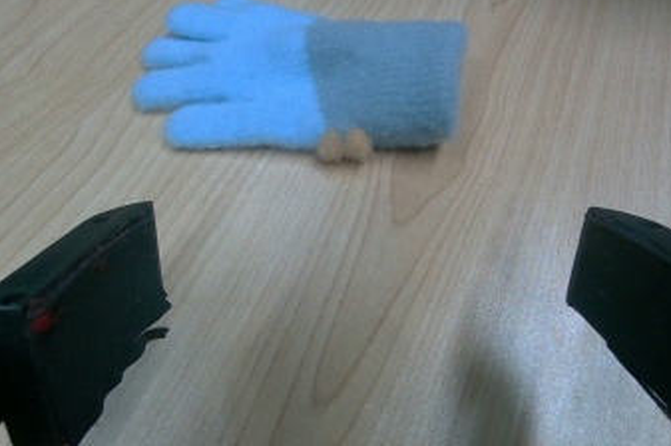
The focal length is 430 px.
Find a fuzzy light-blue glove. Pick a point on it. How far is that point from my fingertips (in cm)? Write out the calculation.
Where the fingertips would meet: at (361, 236), depth ≈ 11.4 cm
Fuzzy light-blue glove: at (273, 76), depth ≈ 16.3 cm
Ahead = object depth - fingertip depth = 16.3 - 11.4 = 4.9 cm
Right of the fingertips ≈ -2.9 cm
Down from the fingertips ≈ -5.7 cm
Straight-line distance = √(ahead² + right² + down²) = √(4.9² + (-2.9)² + (-5.7)²) = 8.1 cm
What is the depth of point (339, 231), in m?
0.138
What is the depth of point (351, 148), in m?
0.149
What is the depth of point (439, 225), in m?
0.137
